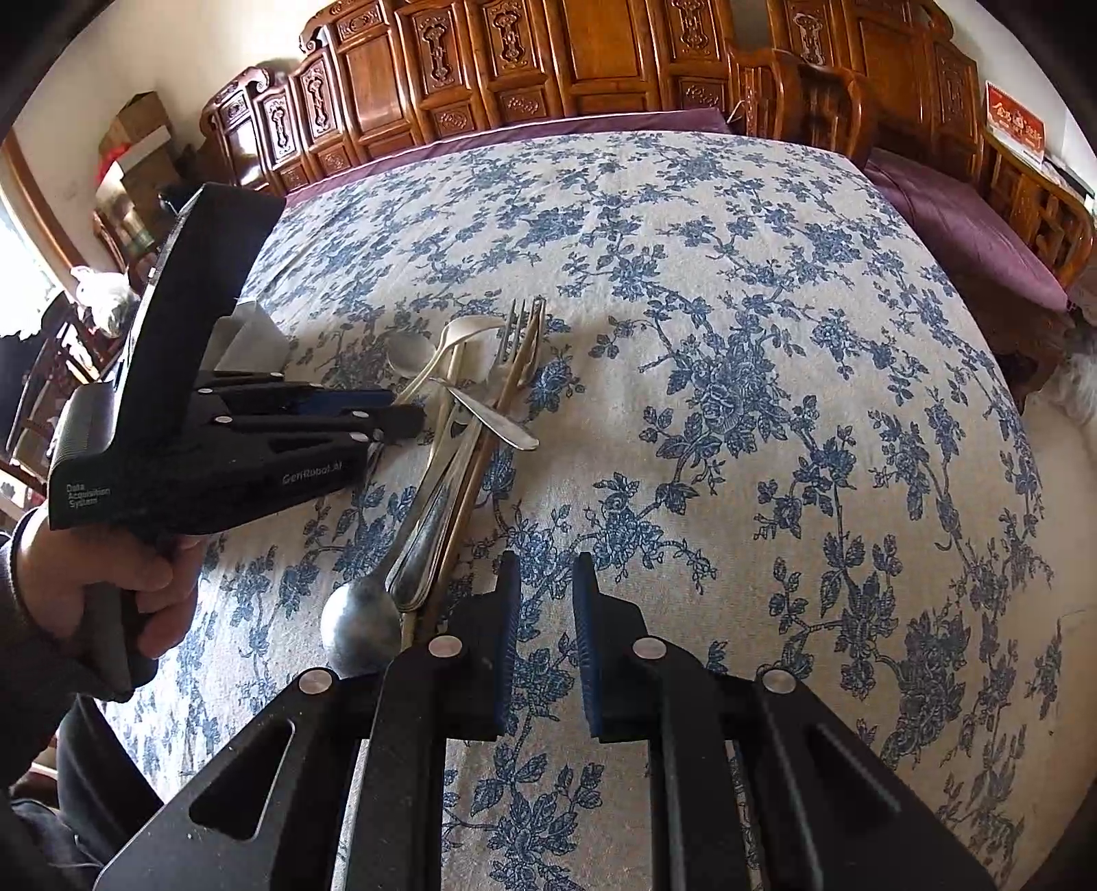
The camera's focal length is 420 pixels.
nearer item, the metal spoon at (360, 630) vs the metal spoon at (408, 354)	The metal spoon at (360, 630).
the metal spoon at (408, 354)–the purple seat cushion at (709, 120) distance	97.2 centimeters.
